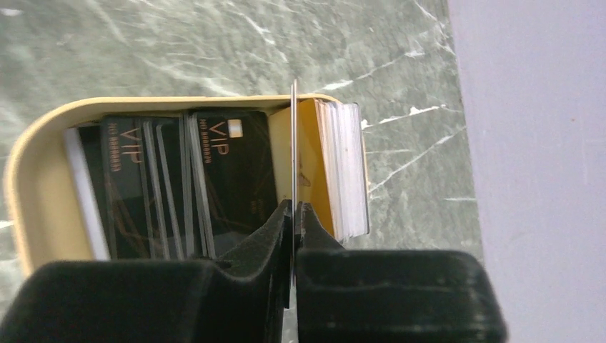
**Question:** depth check: the point at [497, 196] vs the point at [564, 176], which is farther
**Answer:** the point at [497, 196]

**Question:** What is the direct line distance between the point at [215, 18] and the point at [457, 26]?
**Answer:** 11.1 inches

**Question:** Is the point at [457, 26] at less than 5.6 inches from the camera? True or false?
**Answer:** false

